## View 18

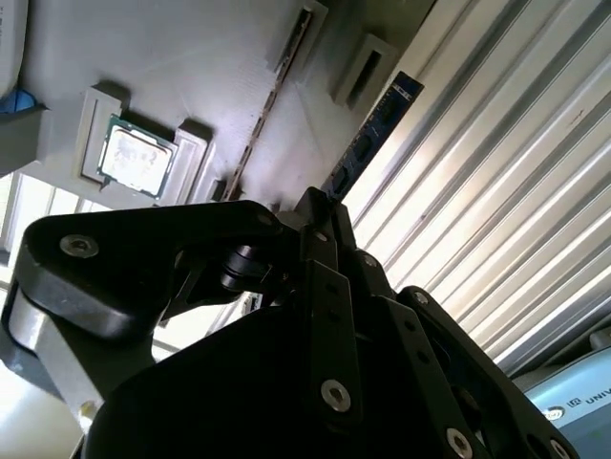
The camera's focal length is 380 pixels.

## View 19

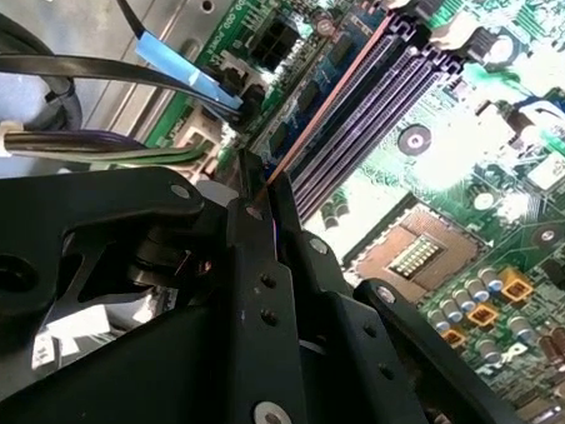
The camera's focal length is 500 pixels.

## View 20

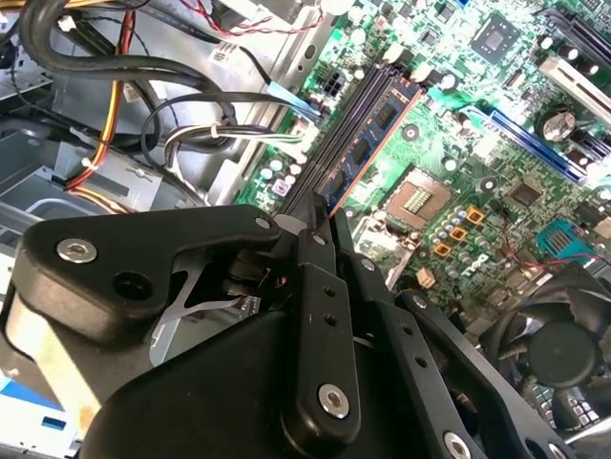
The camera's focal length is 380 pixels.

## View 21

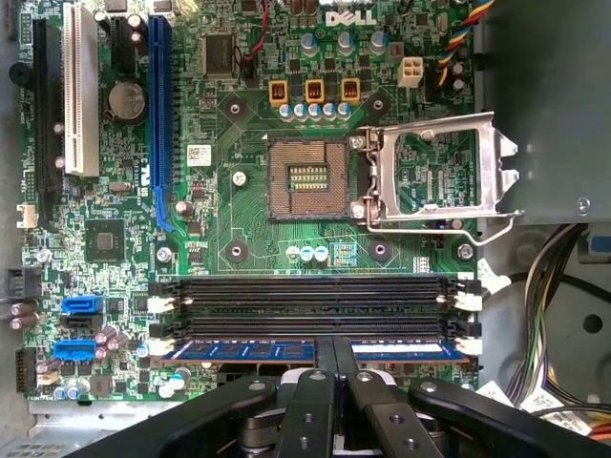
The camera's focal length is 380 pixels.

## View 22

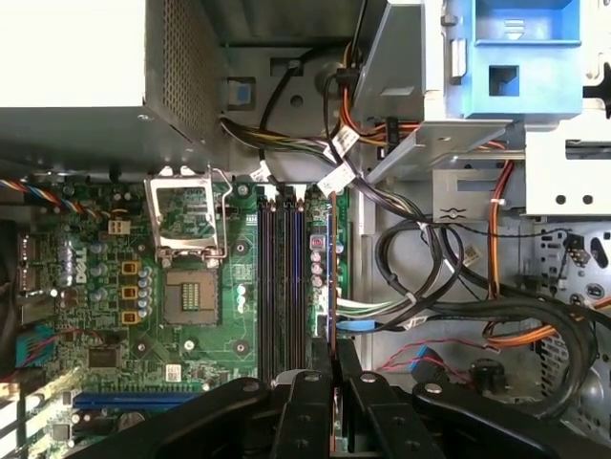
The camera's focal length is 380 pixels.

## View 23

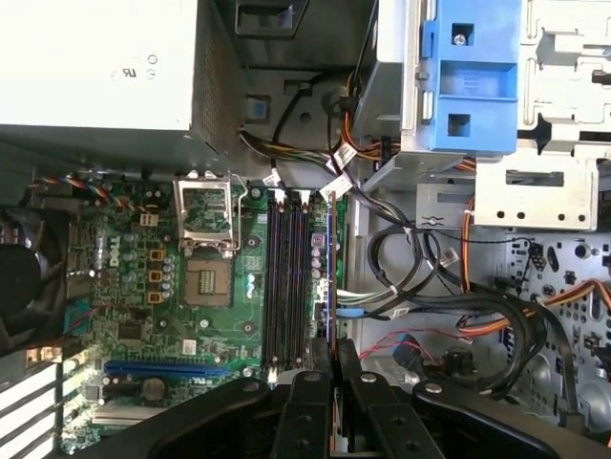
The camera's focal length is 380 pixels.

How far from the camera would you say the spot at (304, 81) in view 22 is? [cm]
29.4 centimeters.
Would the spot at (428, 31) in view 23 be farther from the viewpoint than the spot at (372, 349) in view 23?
No.
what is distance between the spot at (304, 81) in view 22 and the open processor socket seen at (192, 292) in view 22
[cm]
18.3 centimeters.
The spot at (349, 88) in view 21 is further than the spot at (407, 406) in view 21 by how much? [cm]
9.3 centimeters.
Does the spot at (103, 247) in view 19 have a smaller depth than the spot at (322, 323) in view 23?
Yes.
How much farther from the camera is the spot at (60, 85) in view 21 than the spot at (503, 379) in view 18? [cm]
10.7 centimeters.
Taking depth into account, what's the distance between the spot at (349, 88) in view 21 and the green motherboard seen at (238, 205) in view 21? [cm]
8.3 centimeters.
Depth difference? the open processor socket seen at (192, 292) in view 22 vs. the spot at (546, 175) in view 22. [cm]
14.3 centimeters.
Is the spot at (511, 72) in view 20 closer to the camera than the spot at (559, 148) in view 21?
No.
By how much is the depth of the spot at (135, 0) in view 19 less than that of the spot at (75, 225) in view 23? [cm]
16.8 centimeters.
